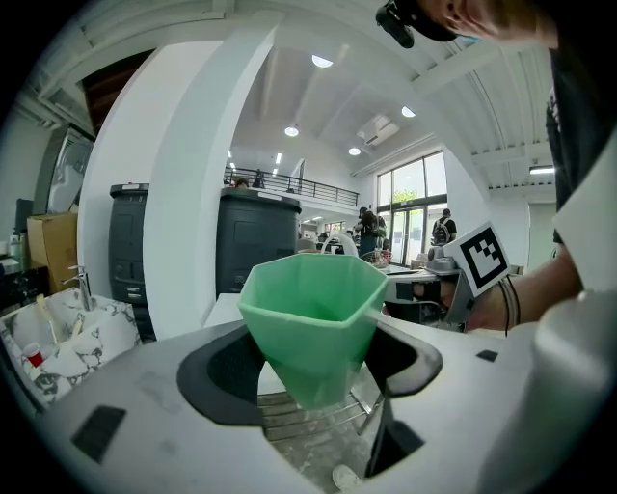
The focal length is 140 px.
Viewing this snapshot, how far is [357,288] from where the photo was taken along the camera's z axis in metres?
0.100

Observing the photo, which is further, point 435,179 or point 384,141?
point 384,141

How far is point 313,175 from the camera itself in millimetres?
5876

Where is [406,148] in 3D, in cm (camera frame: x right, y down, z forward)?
(353.4, -364.5, 420.1)

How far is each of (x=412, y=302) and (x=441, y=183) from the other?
19.684 ft

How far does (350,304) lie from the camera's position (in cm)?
10.5

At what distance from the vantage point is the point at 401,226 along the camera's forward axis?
17.399 feet

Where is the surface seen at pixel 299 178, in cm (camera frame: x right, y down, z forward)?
(-48.8, -294.6, 589.5)

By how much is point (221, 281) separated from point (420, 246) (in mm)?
5888

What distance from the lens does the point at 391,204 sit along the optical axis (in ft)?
18.550

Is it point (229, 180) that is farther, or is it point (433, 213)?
point (229, 180)

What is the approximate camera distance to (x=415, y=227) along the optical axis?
4.756 metres

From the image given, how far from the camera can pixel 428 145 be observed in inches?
139.81

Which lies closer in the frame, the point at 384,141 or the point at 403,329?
the point at 403,329

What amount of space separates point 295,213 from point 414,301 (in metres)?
0.845

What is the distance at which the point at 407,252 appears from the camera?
5028mm

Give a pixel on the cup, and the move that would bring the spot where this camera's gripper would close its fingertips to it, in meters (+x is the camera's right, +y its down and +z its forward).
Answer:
(313, 324), offset (-0.007, -0.021, -0.054)

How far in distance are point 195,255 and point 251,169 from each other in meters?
6.101
